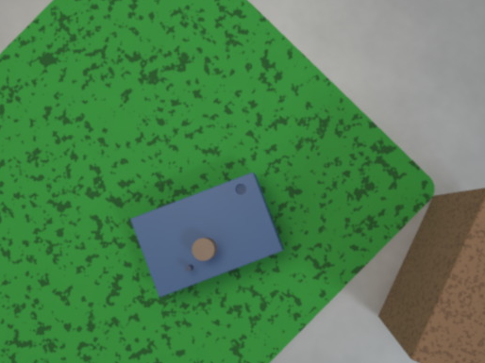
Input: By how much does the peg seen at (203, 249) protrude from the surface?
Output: around 18 mm
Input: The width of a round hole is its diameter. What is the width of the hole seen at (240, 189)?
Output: around 10 mm
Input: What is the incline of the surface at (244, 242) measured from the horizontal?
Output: around 0 deg
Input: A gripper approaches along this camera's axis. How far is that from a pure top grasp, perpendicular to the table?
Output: around 7 deg
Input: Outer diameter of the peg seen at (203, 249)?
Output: around 20 mm
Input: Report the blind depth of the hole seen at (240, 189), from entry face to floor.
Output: around 6 mm
